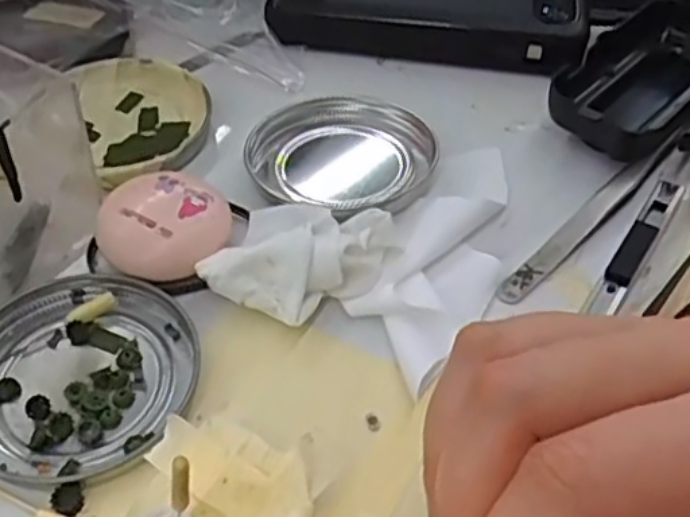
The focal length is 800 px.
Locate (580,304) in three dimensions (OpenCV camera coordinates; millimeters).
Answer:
(88, 17, 298)

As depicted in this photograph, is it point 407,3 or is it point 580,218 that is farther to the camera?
point 407,3

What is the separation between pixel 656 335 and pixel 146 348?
18.3 cm

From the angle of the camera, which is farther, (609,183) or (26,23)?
(26,23)

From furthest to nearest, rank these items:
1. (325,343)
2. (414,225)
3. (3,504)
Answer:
(414,225), (325,343), (3,504)

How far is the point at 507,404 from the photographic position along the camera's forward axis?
0.143 meters

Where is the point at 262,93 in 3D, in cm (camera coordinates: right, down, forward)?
(-4.0, -7.9, 38.4)

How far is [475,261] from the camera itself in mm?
307

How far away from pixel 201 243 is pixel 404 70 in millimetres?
162

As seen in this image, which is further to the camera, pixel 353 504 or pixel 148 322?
pixel 148 322

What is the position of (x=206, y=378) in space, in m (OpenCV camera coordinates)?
(-0.047, 0.041, 0.273)

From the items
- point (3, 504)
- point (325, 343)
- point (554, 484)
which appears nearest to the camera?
point (554, 484)

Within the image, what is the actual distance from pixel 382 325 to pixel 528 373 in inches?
5.49

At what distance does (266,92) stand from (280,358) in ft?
0.509

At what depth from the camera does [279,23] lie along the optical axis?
399 mm

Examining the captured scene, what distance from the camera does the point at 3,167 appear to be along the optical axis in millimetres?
256

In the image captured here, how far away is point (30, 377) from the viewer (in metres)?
0.271

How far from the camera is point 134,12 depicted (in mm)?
407

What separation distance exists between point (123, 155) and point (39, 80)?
0.066m

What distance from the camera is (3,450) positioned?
25.4 centimetres

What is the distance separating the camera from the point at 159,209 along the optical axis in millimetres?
292

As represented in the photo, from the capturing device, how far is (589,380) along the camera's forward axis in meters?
0.147

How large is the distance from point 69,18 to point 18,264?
0.168m
